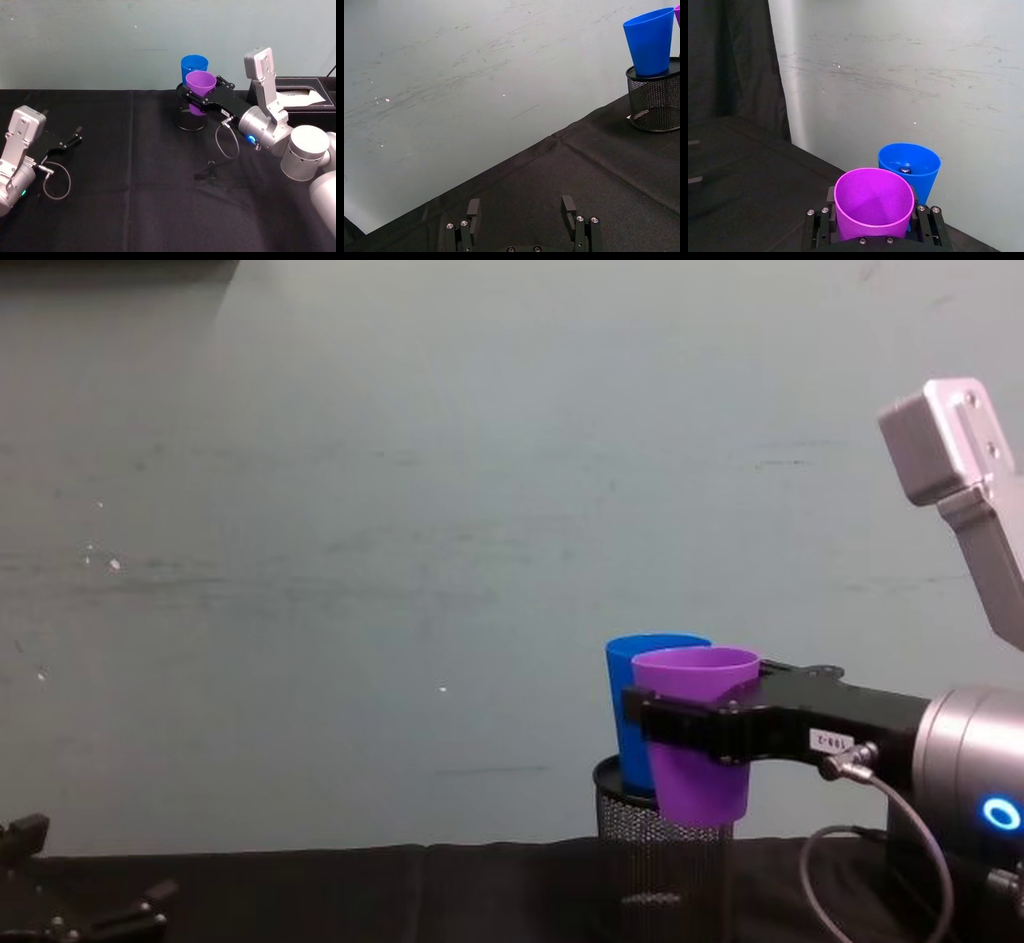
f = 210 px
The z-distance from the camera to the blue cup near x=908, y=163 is 243 mm.
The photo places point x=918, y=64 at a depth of 588 mm.
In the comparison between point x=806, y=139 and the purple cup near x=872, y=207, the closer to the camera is the purple cup near x=872, y=207.
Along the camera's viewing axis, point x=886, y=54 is 638 mm out.
